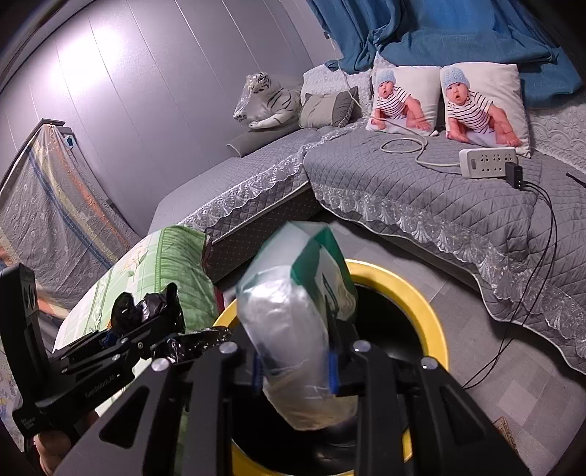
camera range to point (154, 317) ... 0.152 metres
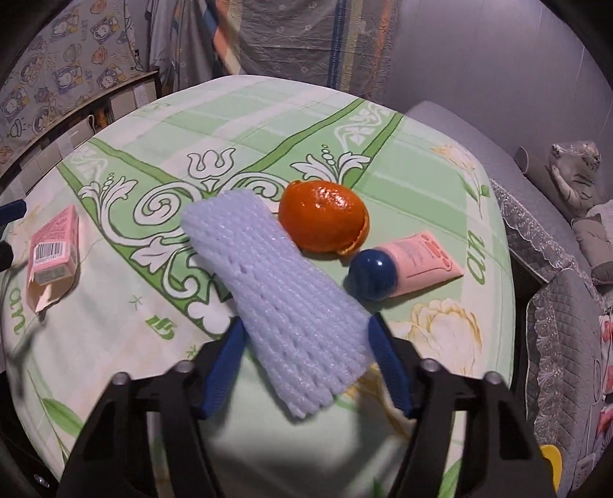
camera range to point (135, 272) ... 0.134 metres
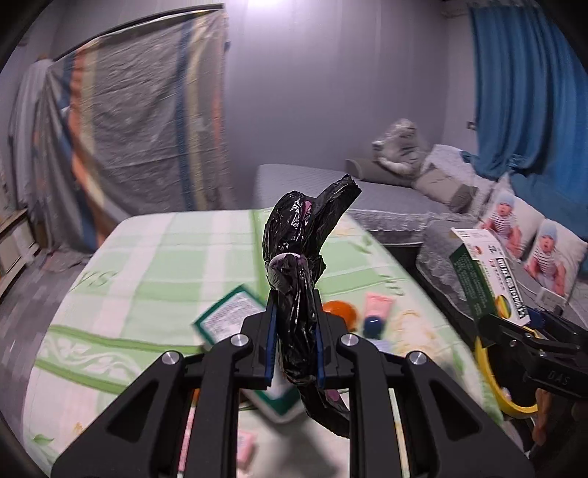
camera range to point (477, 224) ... 1.093 metres
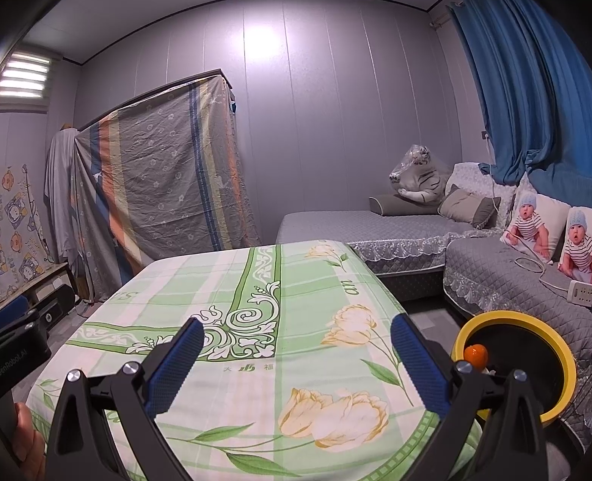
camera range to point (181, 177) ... 1.396 metres
